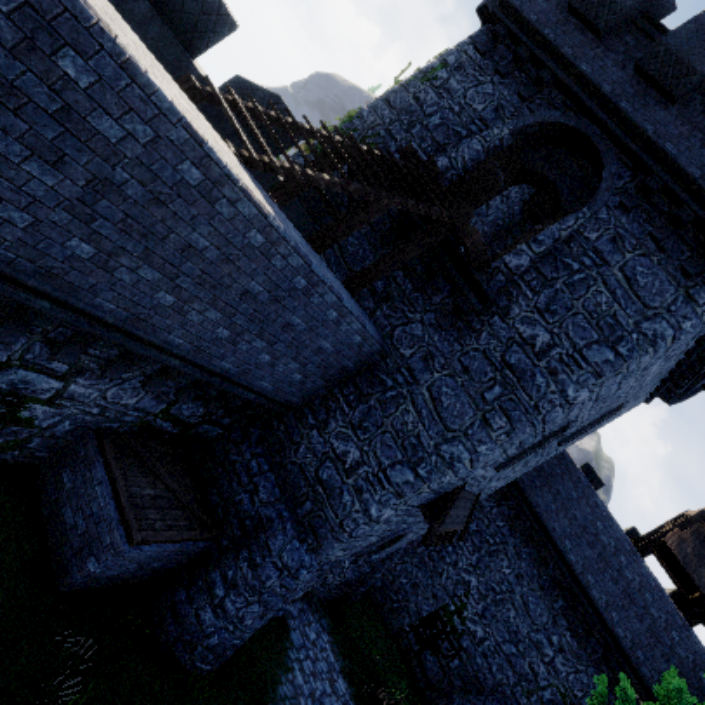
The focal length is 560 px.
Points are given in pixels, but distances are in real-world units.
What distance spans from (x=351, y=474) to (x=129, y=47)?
9.67 meters

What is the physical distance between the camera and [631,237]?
12.1m

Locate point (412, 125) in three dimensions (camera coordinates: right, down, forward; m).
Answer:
(1.62, -6.10, 14.71)

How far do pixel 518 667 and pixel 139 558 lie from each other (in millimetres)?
18626

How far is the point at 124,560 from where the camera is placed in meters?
10.0

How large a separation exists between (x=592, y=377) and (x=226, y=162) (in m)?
8.86

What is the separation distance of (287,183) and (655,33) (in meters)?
9.68

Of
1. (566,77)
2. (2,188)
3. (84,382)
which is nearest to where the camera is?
(2,188)

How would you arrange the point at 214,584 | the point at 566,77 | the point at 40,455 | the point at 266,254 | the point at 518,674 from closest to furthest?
1. the point at 266,254
2. the point at 40,455
3. the point at 214,584
4. the point at 566,77
5. the point at 518,674

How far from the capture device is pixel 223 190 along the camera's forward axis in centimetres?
648

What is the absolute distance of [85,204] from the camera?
578cm

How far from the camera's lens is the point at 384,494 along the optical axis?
12.2 metres

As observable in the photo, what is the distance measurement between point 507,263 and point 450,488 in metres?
5.68

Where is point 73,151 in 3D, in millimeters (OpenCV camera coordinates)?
(-2606, -1885, 5219)

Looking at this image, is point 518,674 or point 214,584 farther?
point 518,674

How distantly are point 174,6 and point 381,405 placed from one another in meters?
8.58

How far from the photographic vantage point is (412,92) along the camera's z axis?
49.3ft

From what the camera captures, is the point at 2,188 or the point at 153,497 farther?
the point at 153,497

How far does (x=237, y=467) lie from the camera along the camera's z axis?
12.9m

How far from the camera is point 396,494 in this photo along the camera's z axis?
40.1 ft

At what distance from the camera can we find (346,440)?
505 inches

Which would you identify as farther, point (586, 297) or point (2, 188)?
point (586, 297)

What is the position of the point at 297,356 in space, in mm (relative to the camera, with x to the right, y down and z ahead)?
(-1070, 71, 10983)
